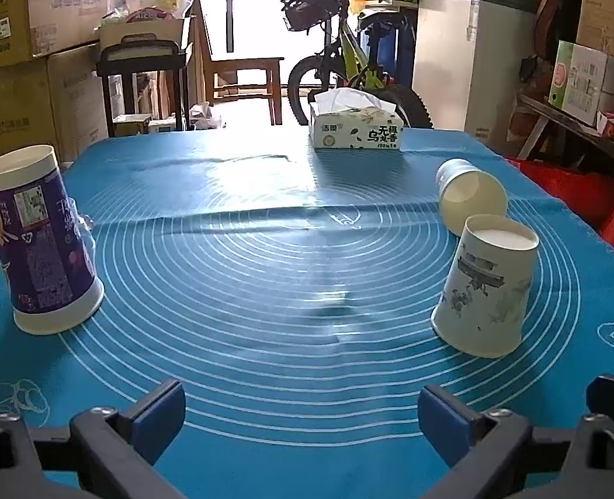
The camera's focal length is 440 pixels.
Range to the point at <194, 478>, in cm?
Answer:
19.4 centimeters
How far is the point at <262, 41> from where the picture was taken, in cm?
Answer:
295.9 centimeters
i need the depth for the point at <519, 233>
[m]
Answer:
0.265 meters
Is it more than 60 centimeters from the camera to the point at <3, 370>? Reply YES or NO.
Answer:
NO
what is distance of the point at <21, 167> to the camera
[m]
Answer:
0.256 meters
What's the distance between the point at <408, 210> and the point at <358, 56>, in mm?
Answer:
1001 millimeters
